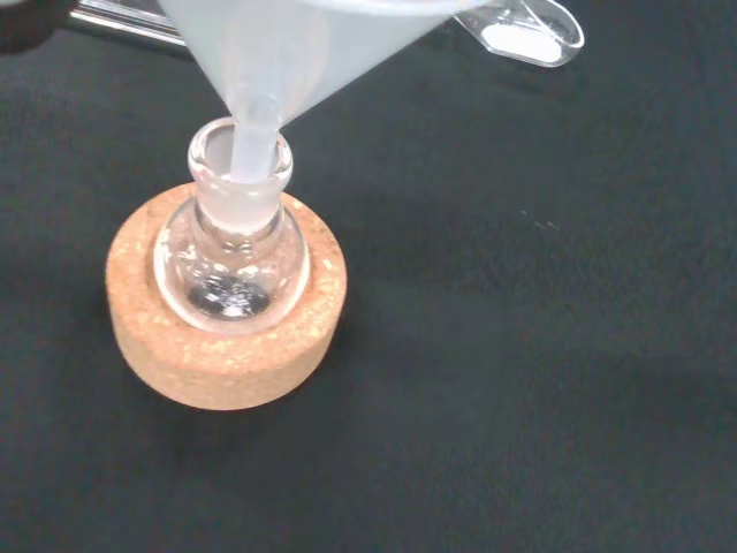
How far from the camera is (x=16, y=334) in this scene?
237 mm

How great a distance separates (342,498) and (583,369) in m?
0.11

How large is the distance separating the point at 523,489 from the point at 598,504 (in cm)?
2.8

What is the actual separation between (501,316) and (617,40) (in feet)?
0.71

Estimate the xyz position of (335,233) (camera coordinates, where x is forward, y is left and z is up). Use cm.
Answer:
(29.0, 1.5, 1.8)

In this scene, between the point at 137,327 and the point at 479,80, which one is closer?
the point at 137,327

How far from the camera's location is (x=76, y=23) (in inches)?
12.67

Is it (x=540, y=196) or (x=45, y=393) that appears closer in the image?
(x=45, y=393)

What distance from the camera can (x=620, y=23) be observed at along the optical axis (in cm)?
41.9

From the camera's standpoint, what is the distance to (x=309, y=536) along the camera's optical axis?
0.22 metres

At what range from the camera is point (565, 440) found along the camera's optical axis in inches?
10.26

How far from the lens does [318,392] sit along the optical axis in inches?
9.83

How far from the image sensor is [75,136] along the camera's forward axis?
0.29m

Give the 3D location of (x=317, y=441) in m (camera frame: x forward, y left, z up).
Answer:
(0.239, 0.019, -0.056)

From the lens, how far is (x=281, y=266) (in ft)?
0.74

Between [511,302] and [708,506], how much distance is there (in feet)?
0.34

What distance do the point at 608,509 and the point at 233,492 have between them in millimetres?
130

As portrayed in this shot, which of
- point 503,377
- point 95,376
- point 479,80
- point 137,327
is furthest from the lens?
point 479,80

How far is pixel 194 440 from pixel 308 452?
0.123ft

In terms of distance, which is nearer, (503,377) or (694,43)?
(503,377)

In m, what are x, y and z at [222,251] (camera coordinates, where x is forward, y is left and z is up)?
(0.213, 0.045, 0.008)

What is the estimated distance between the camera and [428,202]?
0.31 metres

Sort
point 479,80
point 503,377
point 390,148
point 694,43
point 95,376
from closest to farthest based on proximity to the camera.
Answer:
1. point 95,376
2. point 503,377
3. point 390,148
4. point 479,80
5. point 694,43
